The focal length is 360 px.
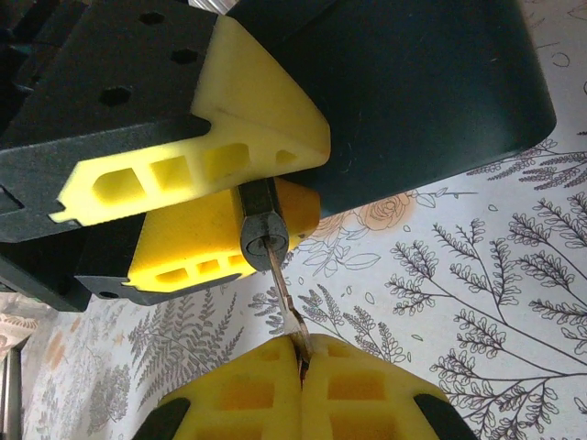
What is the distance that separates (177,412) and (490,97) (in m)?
0.097

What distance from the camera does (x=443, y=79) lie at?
8.9 centimetres

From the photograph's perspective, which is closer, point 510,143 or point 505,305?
point 510,143

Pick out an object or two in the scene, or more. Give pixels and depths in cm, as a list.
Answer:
- dark tin (431, 92): 9.2 cm
- bench (477, 303): 13.1 cm

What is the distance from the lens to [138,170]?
0.073 metres

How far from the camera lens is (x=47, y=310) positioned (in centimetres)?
51.7

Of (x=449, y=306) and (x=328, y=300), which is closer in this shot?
(x=449, y=306)

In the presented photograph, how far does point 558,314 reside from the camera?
4.45 inches

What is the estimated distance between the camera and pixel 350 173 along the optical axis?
0.383ft

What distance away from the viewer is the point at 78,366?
0.362m

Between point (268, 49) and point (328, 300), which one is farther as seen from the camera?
point (328, 300)

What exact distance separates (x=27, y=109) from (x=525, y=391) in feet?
0.488

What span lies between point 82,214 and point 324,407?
6.3 cm

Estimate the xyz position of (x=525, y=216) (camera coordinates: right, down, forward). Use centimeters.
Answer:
(8.7, -0.1, 13.4)

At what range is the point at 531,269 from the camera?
0.124 m

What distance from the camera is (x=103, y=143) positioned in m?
0.066

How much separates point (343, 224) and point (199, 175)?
129 mm

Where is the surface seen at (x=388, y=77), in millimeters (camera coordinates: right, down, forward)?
(24, -38, 94)
